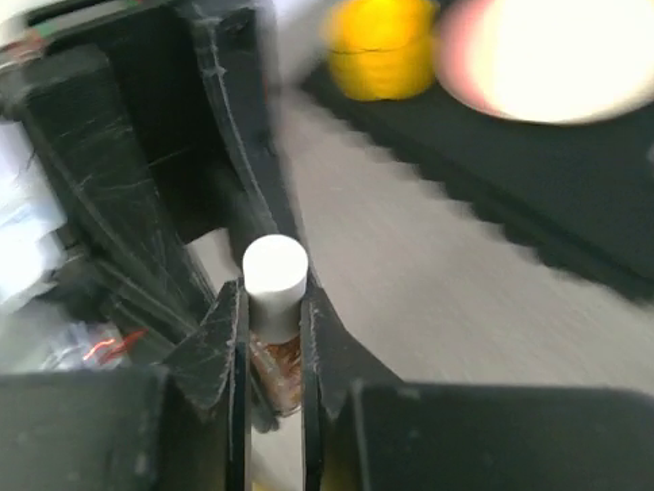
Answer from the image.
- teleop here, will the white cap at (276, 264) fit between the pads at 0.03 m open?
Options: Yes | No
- Yes
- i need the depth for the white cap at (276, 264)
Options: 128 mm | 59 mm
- 128 mm
